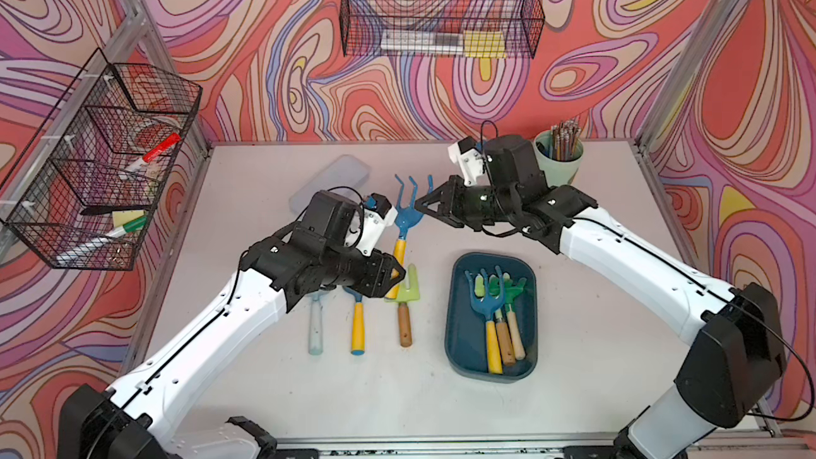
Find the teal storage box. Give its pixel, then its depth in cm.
(466, 348), 87.0 cm
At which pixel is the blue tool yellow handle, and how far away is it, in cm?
(488, 305), 92.6 cm
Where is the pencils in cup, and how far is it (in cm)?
(565, 135), 99.5 cm
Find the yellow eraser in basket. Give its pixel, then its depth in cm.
(492, 40), 92.7 cm
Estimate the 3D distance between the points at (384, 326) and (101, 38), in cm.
76.3
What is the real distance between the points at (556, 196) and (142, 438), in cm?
51.2
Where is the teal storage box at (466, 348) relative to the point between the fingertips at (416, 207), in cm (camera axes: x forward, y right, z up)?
8.1, 9.5, -26.9
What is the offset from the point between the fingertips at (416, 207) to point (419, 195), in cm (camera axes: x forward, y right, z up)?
0.5, 0.4, 2.0
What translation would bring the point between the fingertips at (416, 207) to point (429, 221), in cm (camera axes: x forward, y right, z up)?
-2.8, 2.0, -2.2
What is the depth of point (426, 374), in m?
0.861
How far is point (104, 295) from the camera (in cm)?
86.7
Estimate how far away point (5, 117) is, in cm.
65.2
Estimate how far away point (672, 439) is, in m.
0.582
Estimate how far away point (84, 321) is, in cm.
81.5
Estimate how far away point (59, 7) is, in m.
0.756
